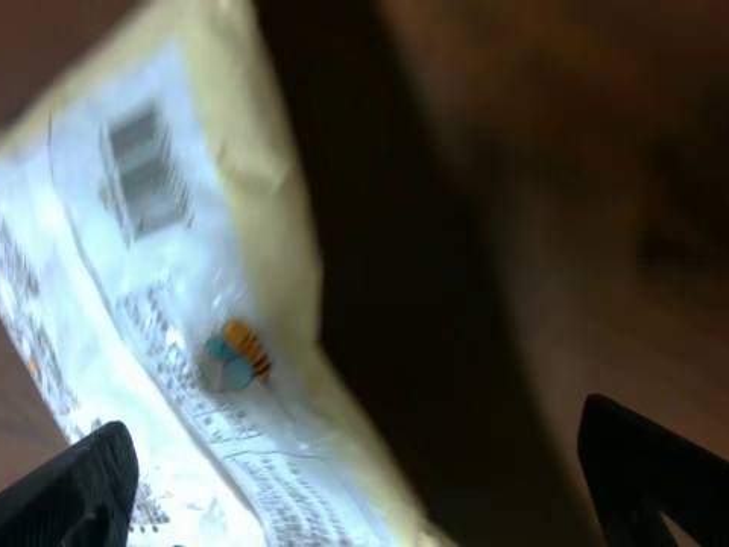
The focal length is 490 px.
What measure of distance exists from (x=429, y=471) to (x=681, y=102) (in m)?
0.12

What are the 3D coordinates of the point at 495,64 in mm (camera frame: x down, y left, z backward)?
(-54, -33, -127)

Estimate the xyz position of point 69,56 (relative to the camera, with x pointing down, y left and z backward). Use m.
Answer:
(-0.070, 0.095, -0.152)

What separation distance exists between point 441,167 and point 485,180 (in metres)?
0.01

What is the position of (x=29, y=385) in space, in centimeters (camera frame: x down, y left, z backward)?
(4.5, 13.4, -19.0)

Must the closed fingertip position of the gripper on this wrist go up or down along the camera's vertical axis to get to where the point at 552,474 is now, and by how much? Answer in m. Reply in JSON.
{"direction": "down", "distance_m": 0.026}

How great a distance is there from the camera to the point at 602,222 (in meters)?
0.13

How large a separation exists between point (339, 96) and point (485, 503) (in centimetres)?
13.1

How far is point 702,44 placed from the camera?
11.7cm

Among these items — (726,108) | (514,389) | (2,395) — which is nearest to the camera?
(726,108)

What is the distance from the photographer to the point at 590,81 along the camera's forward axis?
0.12 metres

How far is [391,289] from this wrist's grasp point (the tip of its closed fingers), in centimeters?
6.2

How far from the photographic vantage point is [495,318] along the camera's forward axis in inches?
5.61

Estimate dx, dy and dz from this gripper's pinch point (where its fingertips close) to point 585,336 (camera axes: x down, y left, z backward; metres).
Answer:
(-0.017, -0.065, -0.043)

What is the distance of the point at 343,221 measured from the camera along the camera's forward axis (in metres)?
0.14

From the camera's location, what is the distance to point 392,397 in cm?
15.5

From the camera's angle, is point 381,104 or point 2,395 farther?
point 2,395

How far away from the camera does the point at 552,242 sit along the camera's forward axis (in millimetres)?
134

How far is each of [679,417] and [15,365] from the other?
0.23m

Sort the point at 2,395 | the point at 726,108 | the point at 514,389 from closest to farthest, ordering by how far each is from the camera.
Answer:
the point at 726,108 → the point at 514,389 → the point at 2,395

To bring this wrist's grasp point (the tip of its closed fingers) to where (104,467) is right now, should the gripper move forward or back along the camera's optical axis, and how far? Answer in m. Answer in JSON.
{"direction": "back", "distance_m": 0.019}

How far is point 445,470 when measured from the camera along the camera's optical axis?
0.16 meters

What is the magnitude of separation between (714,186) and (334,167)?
3.79 inches

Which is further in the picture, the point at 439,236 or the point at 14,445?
the point at 14,445

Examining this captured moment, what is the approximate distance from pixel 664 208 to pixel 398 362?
0.269ft

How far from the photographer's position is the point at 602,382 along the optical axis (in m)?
0.14
